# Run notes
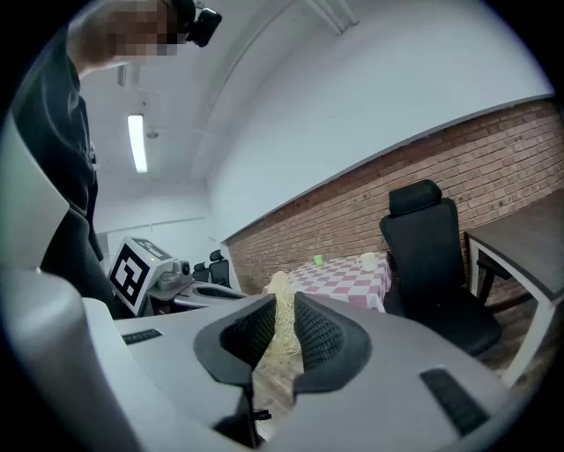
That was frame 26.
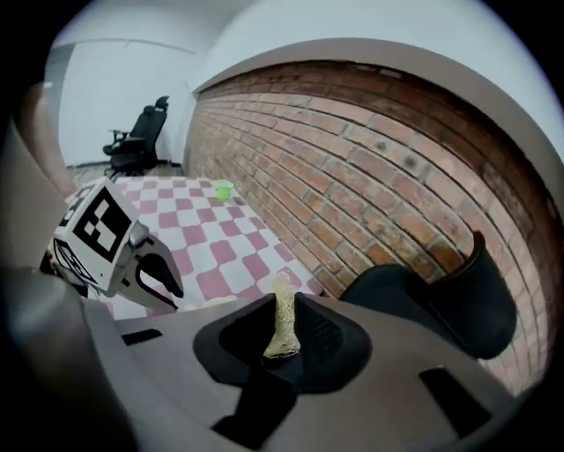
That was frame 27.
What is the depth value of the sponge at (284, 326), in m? 0.10 metres
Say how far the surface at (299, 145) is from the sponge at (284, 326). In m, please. 0.52 metres
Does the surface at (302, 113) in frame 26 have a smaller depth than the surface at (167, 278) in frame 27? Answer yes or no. no
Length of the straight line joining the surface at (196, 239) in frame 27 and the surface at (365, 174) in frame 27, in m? 0.53 metres
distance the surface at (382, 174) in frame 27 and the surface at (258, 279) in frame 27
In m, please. 0.45 metres
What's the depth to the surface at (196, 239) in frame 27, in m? 0.37 metres
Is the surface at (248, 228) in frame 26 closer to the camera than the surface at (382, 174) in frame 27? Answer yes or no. no
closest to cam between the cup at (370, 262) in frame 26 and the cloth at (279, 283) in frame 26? the cloth
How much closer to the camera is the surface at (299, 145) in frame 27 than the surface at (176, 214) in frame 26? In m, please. 2.30 metres
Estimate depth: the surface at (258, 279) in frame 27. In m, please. 0.37 metres
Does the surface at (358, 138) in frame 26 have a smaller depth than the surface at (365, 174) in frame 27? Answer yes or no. no
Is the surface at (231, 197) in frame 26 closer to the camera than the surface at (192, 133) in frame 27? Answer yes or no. no
